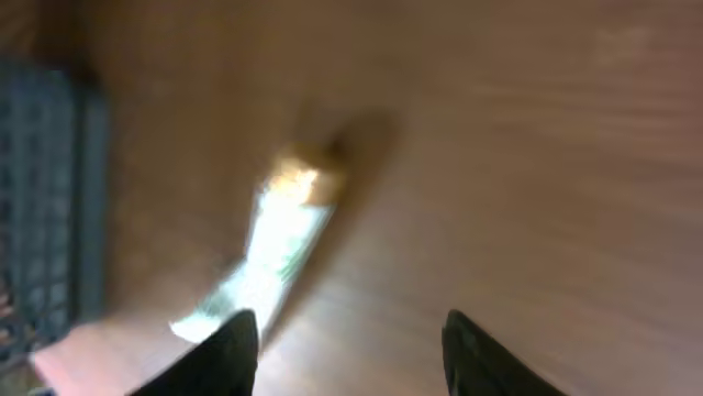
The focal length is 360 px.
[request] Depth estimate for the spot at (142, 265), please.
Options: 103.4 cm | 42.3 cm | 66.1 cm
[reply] 42.3 cm
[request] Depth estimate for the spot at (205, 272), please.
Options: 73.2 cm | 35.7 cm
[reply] 35.7 cm
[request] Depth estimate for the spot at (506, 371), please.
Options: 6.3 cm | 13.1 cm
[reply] 6.3 cm
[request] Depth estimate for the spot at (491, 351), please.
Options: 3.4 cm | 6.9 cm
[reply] 6.9 cm
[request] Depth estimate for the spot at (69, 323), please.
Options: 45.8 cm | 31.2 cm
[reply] 45.8 cm
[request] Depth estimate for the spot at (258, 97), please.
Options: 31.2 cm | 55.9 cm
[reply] 31.2 cm
